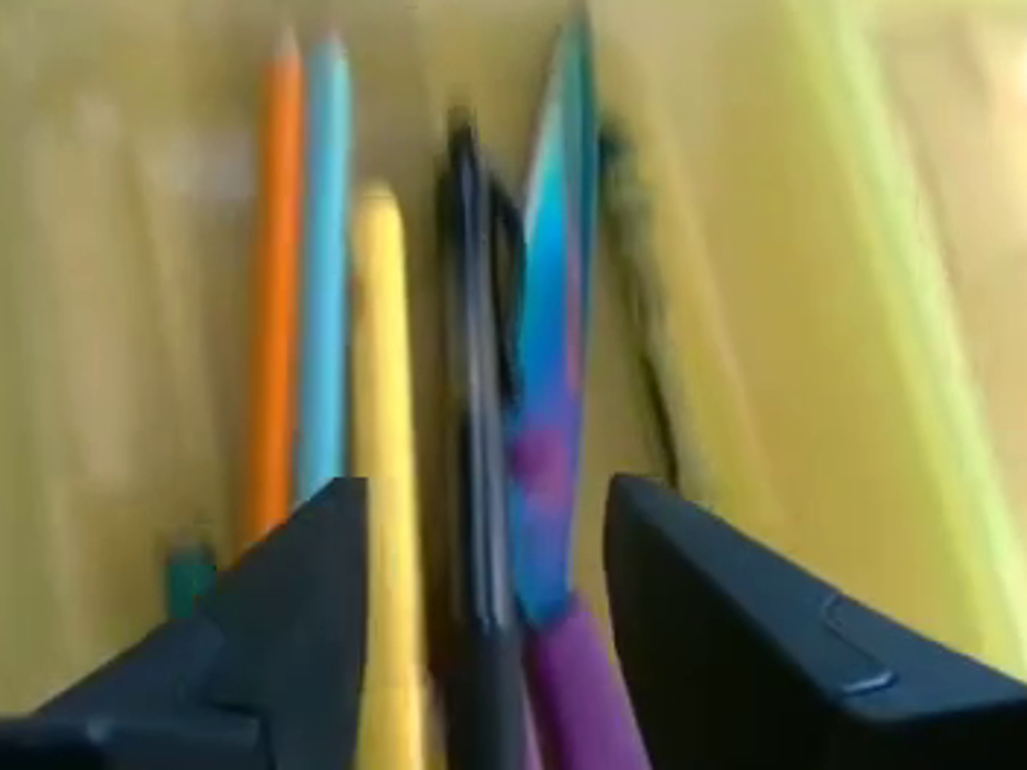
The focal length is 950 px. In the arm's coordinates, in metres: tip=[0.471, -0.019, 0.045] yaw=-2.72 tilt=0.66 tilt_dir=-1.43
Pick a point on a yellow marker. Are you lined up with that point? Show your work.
Yellow marker: pixel (390, 756)
Going straight down, the gripper lands at: (413, 536)
Error right in the image ≈ -0.004 m
Error up in the image ≈ -0.031 m
Image right, in the arm's axes = (cos(yaw), sin(yaw)) = (cos(-2.72), sin(-2.72)) = (-0.912, -0.409)
Image up, in the arm's axes = (-sin(yaw), cos(yaw)) = (0.409, -0.912)
Move = error right × image right + error up × image up = -0.004 × (-0.912, -0.409) + (-0.031) × (0.409, -0.912) = (-0.009, 0.030) m
Goal = tip + move = (0.471, -0.019) + (-0.009, 0.030) = (0.462, 0.011) m
Distance to move = √((-0.009)² + 0.030²) = 0.031 m
Lined up (within 0.02 m)? 0.031 ≥ 0.02, so no
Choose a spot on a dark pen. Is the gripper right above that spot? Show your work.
Dark pen: pixel (481, 226)
Going straight down, the gripper lands at: (413, 536)
Error right in the image ≈ 0.013 m
Error up in the image ≈ 0.053 m
Image right, in the arm's axes = (cos(yaw), sin(yaw)) = (cos(-2.72), sin(-2.72)) = (-0.912, -0.409)
Image up, in the arm's axes = (-sin(yaw), cos(yaw)) = (0.409, -0.912)
Move = error right × image right + error up × image up = 0.013 × (-0.912, -0.409) + 0.053 × (0.409, -0.912) = (0.010, -0.054) m
Goal = tip + move = (0.471, -0.019) + (0.010, -0.054) = (0.481, -0.073) m
Distance to move = √(0.010² + (-0.054)²) = 0.055 m
Lined up (within 0.02 m)? 0.055 ≥ 0.02, so no
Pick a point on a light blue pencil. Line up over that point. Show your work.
Light blue pencil: pixel (332, 86)
Going straight down, the gripper lands at: (413, 536)
Error right in the image ≈ -0.014 m
Error up in the image ≈ 0.076 m
Image right, in the arm's axes = (cos(yaw), sin(yaw)) = (cos(-2.72), sin(-2.72)) = (-0.912, -0.409)
Image up, in the arm's axes = (-sin(yaw), cos(yaw)) = (0.409, -0.912)
Move = error right × image right + error up × image up = -0.014 × (-0.912, -0.409) + 0.076 × (0.409, -0.912) = (0.044, -0.064) m
Goal = tip + move = (0.471, -0.019) + (0.044, -0.064) = (0.515, -0.083) m
Distance to move = √(0.044² + (-0.064)²) = 0.078 m
Already lined up (within 0.02 m)? 0.078 ≥ 0.02, so no
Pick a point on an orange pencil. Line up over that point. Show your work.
Orange pencil: pixel (279, 235)
Going straight down, the gripper lands at: (413, 536)
Error right in the image ≈ -0.022 m
Error up in the image ≈ 0.048 m
Image right, in the arm's axes = (cos(yaw), sin(yaw)) = (cos(-2.72), sin(-2.72)) = (-0.912, -0.409)
Image up, in the arm's axes = (-sin(yaw), cos(yaw)) = (0.409, -0.912)
Move = error right × image right + error up × image up = -0.022 × (-0.912, -0.409) + 0.048 × (0.409, -0.912) = (0.040, -0.035) m
Goal = tip + move = (0.471, -0.019) + (0.040, -0.035) = (0.511, -0.054) m
Distance to move = √(0.040² + (-0.035)²) = 0.053 m
Already lined up (within 0.02 m)? 0.053 ≥ 0.02, so no
